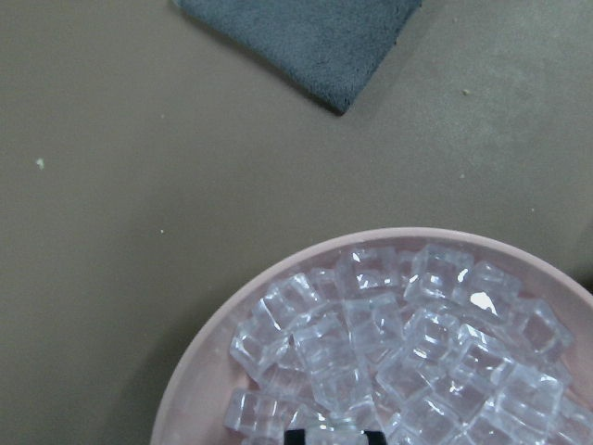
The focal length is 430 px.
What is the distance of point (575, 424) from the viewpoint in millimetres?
185

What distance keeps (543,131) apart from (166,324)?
10.00 inches

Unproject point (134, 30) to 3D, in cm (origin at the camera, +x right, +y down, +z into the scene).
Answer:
(-9.8, -11.5, 25.8)

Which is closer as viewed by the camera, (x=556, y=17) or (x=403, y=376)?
(x=403, y=376)

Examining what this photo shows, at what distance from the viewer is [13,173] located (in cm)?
26.1

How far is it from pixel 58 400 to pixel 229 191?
16.6 cm

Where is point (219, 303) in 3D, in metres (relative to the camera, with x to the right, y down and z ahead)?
(-0.048, 0.050, 0.259)

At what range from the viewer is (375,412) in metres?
0.188

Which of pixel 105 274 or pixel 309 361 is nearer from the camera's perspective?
pixel 309 361

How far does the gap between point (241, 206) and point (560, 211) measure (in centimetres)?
19.0

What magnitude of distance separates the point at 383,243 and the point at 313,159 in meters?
0.089

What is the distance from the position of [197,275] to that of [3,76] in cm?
17.0

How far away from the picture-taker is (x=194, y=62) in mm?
257

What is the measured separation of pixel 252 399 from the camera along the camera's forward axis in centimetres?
19.4

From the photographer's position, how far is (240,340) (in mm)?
192

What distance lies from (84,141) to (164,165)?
0.167ft

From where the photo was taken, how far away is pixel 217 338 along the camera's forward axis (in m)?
0.187

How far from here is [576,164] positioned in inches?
10.01

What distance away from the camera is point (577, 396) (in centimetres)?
18.6

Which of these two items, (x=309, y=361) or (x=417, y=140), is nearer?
(x=309, y=361)

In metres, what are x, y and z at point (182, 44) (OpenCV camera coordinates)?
(-0.069, -0.106, 0.257)
